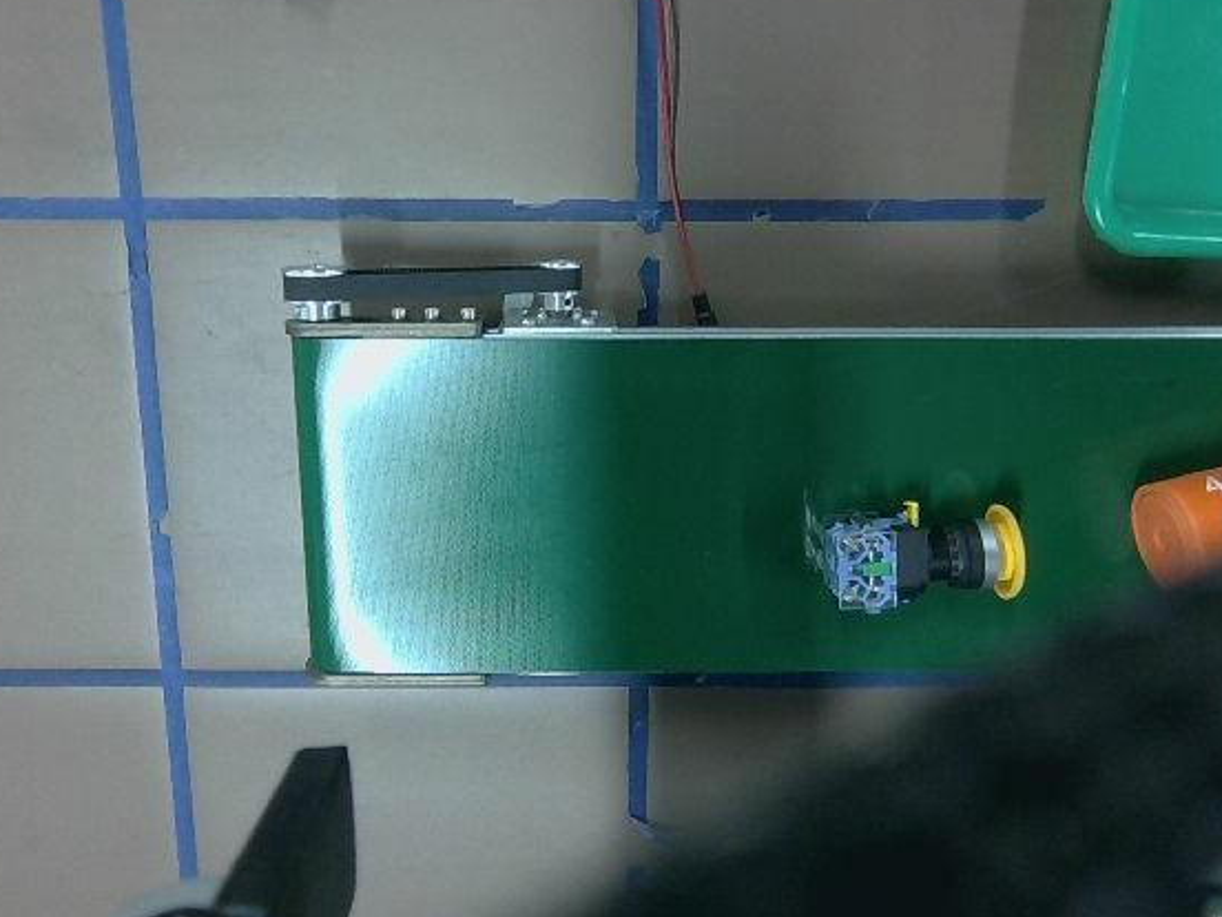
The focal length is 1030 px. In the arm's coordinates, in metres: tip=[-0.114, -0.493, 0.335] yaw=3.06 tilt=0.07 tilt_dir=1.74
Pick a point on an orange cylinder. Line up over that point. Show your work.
Orange cylinder: at (1205, 519)
Where the gripper would land: (598, 417)
Error right in the image ≈ 0.246 m
Error up in the image ≈ -0.043 m
Image right, in the arm's axes = (cos(yaw), sin(yaw)) = (cos(3.06), sin(3.06)) = (-0.997, 0.082)
Image up, in the arm's axes = (-sin(yaw), cos(yaw)) = (-0.082, -0.997)
Move = error right × image right + error up × image up = 0.246 × (-0.997, 0.082) + (-0.043) × (-0.082, -0.997) = (-0.242, 0.063) m
Target = tip + move = (-0.114, -0.493) + (-0.242, 0.063) = (-0.356, -0.430) m
Distance to move = √((-0.242)² + 0.063²) = 0.250 m
Already lined up (within 0.02 m)? 0.250 ≥ 0.02, so no
